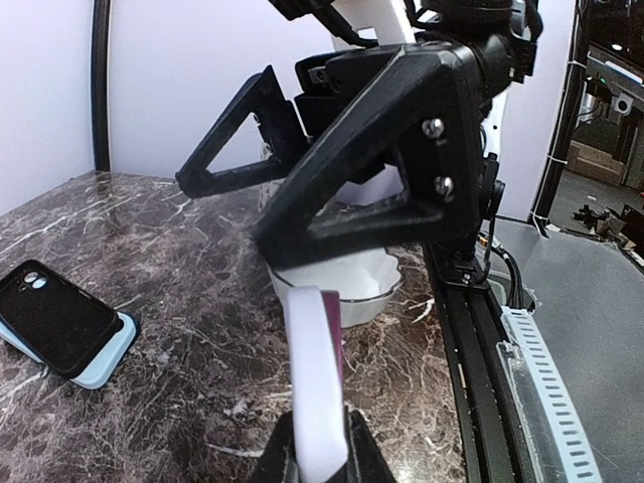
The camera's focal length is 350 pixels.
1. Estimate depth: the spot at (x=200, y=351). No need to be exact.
27 cm.
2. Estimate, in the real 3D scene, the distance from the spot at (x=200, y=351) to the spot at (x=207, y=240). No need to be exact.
20 cm.
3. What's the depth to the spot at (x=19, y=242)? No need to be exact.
37 cm.
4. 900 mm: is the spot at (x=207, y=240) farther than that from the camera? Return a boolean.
False
